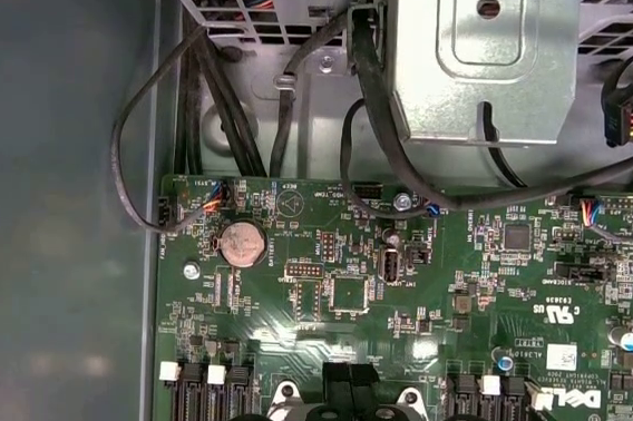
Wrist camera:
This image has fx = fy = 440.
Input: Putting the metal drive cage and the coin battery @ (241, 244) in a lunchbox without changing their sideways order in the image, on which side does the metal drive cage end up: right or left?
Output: right
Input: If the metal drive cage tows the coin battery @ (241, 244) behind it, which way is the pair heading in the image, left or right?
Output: right
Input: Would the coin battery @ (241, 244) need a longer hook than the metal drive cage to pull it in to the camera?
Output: yes
